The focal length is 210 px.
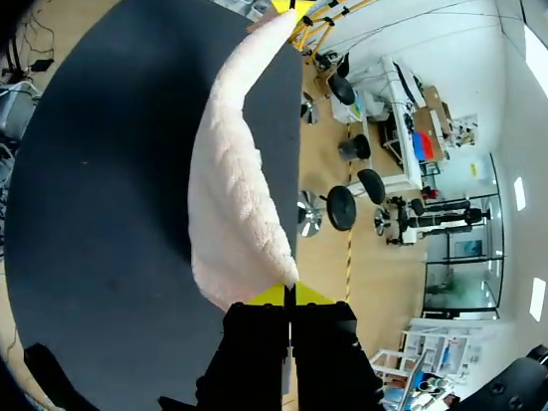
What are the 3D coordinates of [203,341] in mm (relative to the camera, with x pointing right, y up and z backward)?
(-146, -265, -334)

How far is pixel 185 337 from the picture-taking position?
31.5 centimetres

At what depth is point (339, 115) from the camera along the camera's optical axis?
1877 mm

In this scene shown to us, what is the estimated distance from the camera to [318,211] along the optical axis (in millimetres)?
1538

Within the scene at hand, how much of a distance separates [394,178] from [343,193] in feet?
1.827

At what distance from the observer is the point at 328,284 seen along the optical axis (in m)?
1.585

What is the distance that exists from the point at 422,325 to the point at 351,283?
2315 mm

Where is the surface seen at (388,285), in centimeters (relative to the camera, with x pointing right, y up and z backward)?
(143.6, -101.0, -223.4)

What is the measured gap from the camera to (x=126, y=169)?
11.93 inches

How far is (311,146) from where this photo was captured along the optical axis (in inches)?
65.99

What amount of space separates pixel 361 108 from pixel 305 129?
0.787 metres

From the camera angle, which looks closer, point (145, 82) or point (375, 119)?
point (145, 82)

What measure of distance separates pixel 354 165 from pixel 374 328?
192.0 cm

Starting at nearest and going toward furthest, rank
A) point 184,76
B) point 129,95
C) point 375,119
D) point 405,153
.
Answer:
point 129,95, point 184,76, point 405,153, point 375,119

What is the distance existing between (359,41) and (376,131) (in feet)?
4.256

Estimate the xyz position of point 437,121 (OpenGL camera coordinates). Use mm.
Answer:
(1969, 1064, -1845)

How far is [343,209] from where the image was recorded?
126.4 centimetres

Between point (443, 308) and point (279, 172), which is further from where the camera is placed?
point (443, 308)

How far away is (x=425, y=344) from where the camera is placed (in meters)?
2.091

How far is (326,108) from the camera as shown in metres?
1.893

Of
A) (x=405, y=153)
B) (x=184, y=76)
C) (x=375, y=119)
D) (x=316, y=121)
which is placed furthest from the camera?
(x=375, y=119)

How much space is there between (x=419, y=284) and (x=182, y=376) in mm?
4135
